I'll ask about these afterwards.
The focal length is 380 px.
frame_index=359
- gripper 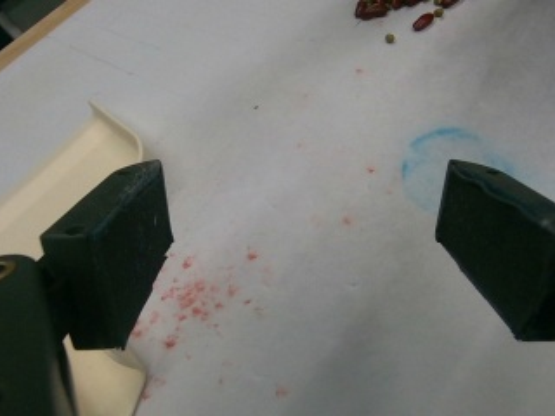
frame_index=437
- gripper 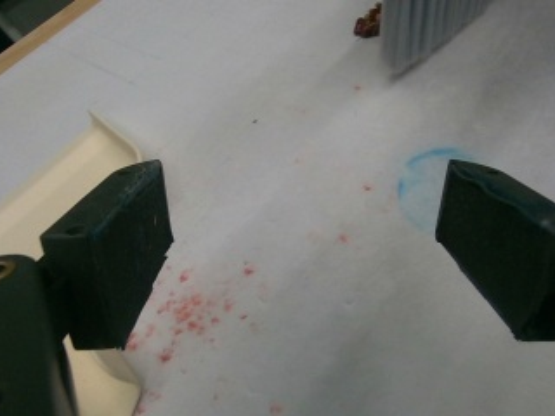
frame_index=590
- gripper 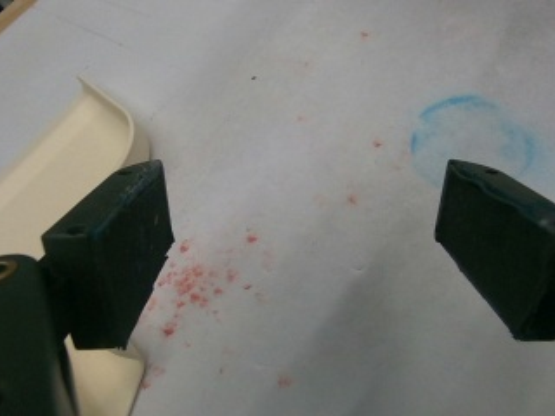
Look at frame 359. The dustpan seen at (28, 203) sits 23.3 centimeters from the camera.
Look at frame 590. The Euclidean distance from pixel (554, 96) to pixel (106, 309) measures 17.7 centimeters.
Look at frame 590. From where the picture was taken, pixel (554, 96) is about 15.0 centimeters away.
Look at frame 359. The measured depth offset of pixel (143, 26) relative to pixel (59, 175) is 7.9 centimeters.
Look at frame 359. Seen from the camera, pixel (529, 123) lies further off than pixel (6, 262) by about 9.3 centimeters.
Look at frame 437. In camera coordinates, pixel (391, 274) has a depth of 15.5 centimeters.
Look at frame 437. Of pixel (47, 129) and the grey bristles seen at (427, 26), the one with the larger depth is pixel (47, 129).
